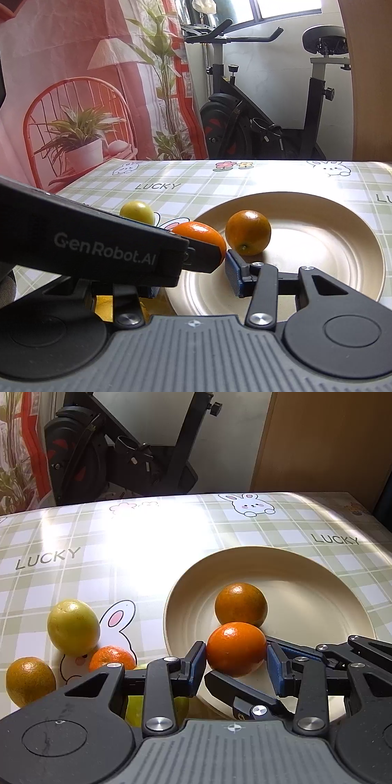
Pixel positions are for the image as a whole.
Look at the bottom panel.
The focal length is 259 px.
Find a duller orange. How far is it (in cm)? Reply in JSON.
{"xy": [240, 604], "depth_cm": 19.9}
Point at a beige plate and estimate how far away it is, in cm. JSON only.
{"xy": [326, 596], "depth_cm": 26.4}
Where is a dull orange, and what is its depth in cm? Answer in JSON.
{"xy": [30, 678], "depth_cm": 12.6}
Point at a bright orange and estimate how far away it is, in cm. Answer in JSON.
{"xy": [236, 652], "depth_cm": 13.7}
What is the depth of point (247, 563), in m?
0.27
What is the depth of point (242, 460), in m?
1.12
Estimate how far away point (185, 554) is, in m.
0.29
